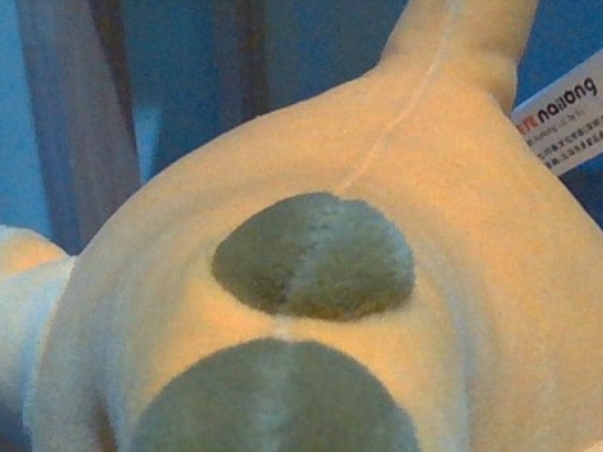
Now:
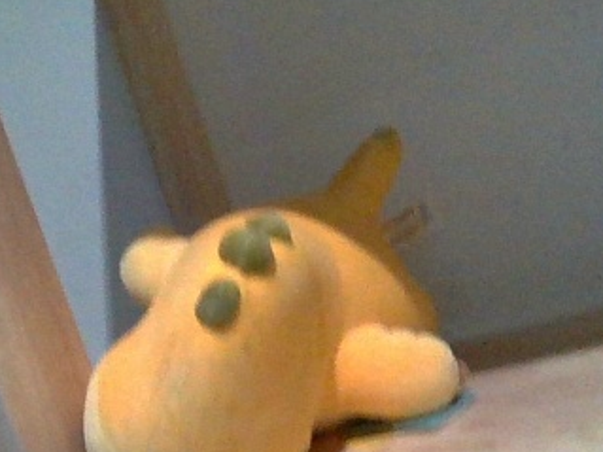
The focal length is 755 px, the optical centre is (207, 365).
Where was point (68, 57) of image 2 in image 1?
out of view
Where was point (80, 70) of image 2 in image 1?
out of view
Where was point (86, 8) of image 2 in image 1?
out of view
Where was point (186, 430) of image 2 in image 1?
out of view
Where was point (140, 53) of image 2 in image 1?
out of view
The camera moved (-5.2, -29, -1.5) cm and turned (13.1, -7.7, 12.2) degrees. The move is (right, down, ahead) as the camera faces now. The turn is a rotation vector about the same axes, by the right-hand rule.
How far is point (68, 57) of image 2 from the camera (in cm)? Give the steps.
In image 1: out of view, so can't triangulate
Depth by eye ≈ 57.1 cm
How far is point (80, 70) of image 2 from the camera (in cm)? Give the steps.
In image 1: out of view, so can't triangulate
Depth by eye ≈ 57.1 cm
